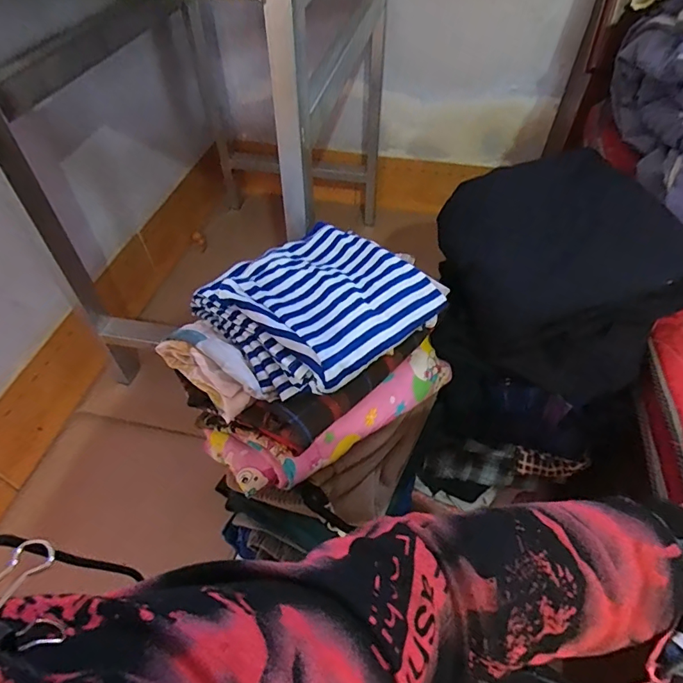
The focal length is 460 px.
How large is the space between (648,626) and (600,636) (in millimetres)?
26

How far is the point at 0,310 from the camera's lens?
778mm

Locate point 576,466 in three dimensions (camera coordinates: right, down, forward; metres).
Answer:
(0.353, 0.188, 0.691)

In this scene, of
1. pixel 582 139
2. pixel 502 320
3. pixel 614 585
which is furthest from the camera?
pixel 582 139

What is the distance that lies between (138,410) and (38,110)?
65.7 centimetres

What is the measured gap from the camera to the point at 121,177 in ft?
3.62

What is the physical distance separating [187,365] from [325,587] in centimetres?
34.5

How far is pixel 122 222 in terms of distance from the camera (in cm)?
113.3

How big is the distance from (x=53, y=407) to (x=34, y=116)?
56.6cm

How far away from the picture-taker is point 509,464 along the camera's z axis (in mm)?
748

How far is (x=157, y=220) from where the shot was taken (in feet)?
4.12

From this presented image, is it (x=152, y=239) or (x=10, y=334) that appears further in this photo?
(x=152, y=239)

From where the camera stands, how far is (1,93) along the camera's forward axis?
2.060ft

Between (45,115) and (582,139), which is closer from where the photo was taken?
(45,115)

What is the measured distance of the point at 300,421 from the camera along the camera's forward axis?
1.515 ft

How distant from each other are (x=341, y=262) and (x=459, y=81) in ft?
2.92

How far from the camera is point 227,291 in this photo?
1.622ft

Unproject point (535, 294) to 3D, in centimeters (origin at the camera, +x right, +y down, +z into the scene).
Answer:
(23.1, -5.6, 54.9)

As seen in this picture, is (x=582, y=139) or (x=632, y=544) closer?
(x=632, y=544)

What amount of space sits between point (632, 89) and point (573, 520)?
33.29 inches

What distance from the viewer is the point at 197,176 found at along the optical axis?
1.37m

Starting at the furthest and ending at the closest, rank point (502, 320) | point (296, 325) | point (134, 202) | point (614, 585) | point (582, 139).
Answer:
point (134, 202), point (582, 139), point (502, 320), point (296, 325), point (614, 585)

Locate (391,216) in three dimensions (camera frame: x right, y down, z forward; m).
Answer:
(0.158, -0.392, 1.449)
